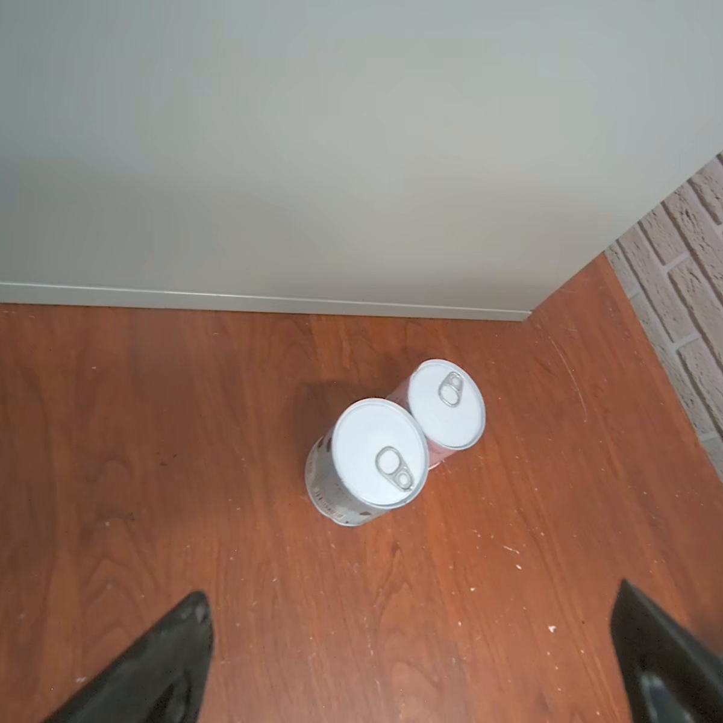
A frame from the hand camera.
Width-wise, the can at pixel (366, 470) comes in at 3.7 inches.
